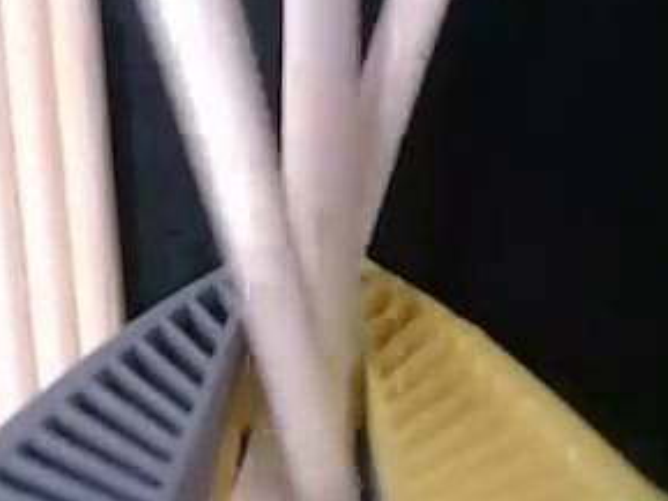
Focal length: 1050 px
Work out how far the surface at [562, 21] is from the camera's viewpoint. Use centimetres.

That's 13.1 centimetres.

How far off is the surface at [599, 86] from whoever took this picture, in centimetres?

It's about 13.3 centimetres away.

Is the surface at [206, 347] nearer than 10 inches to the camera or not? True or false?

True

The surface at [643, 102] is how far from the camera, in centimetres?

That's 13.3 centimetres.

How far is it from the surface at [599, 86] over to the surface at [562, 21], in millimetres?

It comes to 10 millimetres.

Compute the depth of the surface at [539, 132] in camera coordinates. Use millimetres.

Its depth is about 137 millimetres.

